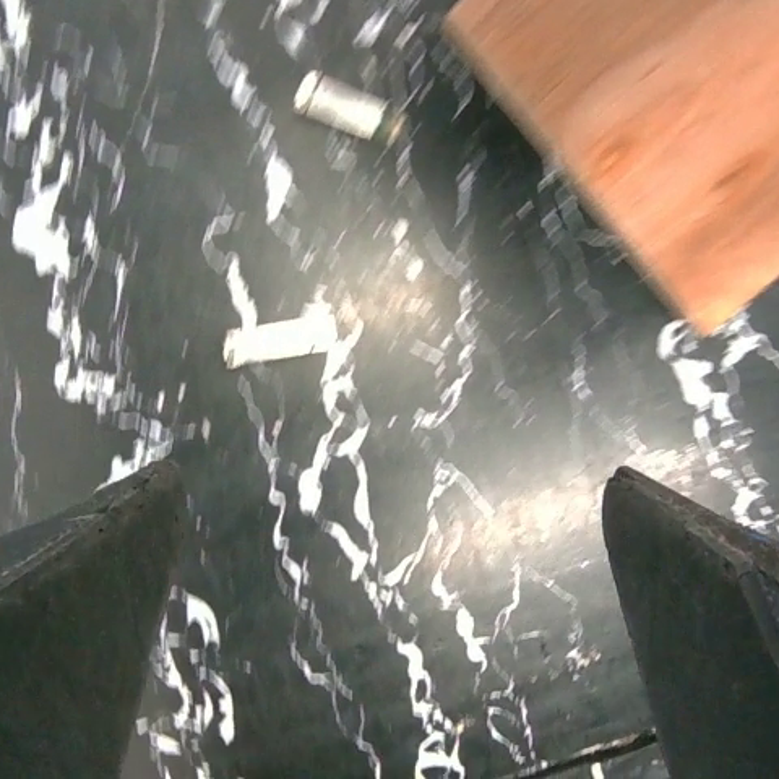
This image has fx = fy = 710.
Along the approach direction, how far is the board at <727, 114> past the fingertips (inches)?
10.9
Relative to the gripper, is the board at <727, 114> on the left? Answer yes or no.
no
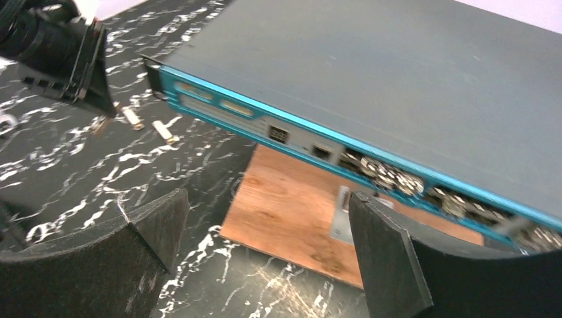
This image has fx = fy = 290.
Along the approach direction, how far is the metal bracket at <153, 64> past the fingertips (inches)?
4.5
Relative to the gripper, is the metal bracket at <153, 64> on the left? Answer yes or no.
yes
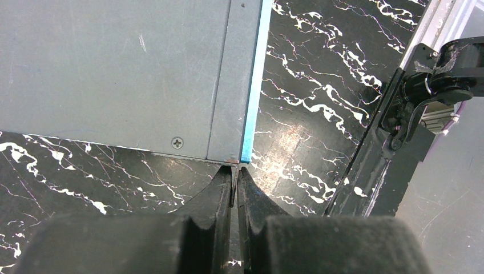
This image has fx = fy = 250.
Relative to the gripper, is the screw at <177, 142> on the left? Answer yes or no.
yes
